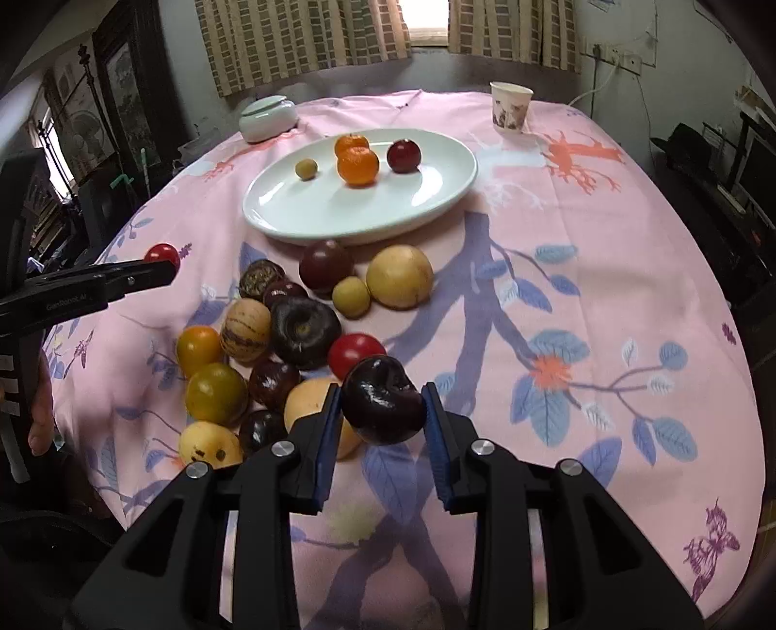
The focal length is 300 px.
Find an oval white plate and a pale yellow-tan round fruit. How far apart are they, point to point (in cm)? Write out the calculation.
Oval white plate: pixel (289, 209), depth ≈ 30.2 cm
Pale yellow-tan round fruit: pixel (400, 276), depth ≈ 19.1 cm
Gap in the image plane ≈ 14.7 cm
Depth gap = 30.2 − 19.1 = 11.1 cm
Straight-line distance = √(gap in the image plane² + depth gap²) = √(14.7² + 11.1²) = 18.4 cm
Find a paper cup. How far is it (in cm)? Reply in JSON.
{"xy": [510, 99], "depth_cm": 34.2}
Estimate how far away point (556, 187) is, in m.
0.271
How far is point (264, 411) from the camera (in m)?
0.150
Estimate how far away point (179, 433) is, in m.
0.159
